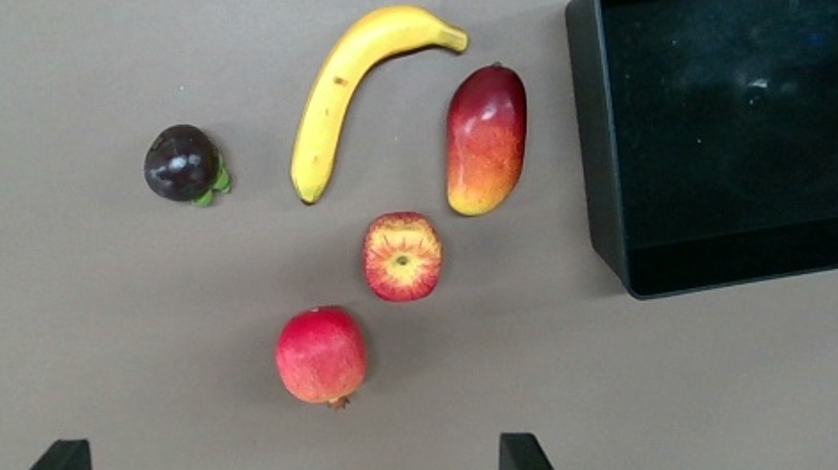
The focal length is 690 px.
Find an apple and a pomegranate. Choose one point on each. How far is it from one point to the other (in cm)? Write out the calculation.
Apple: pixel (402, 244), depth ≈ 55.0 cm
Pomegranate: pixel (321, 351), depth ≈ 55.3 cm
Offset across the image ≈ 10.8 cm
Depth offset = 55.3 - 55.0 = 0.3 cm
Distance = sqrt(offset across the image^2 + depth offset^2) = sqrt(10.8^2 + 0.3^2) = 10.8 cm
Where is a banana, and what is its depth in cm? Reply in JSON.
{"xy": [395, 31], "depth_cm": 54.3}
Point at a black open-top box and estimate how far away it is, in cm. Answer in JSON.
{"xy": [739, 75], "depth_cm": 57.9}
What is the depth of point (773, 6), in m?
0.57
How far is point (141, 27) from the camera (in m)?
0.58
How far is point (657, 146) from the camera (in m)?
0.59
